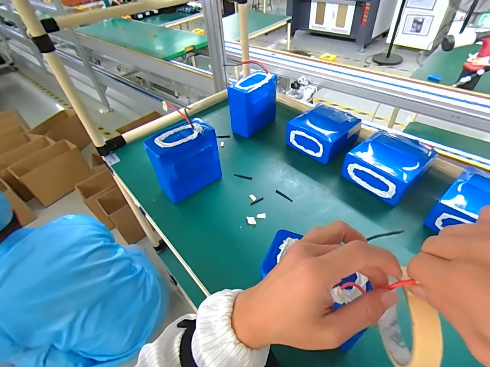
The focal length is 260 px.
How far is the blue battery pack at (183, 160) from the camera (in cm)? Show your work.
Endpoints: (173, 127), (200, 190)
Real size ≈ 16.7 cm
Size in pixels = √((200 - 173)² + (190 - 127)²) = 69 px
Distance from the camera = focal length · real size / size in pixels = 260 · 16.7 / 69 = 62.9 cm
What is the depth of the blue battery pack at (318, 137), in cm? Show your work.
Endpoints: (293, 118), (350, 145)
Real size ≈ 17.6 cm
Size in pixels = √((350 - 293)² + (145 - 118)²) = 63 px
Distance from the camera = focal length · real size / size in pixels = 260 · 17.6 / 63 = 72.6 cm
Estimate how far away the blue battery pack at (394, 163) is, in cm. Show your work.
Endpoints: (355, 146), (413, 181)
Real size ≈ 16.2 cm
Size in pixels = √((413 - 355)² + (181 - 146)²) = 68 px
Distance from the camera = focal length · real size / size in pixels = 260 · 16.2 / 68 = 61.9 cm
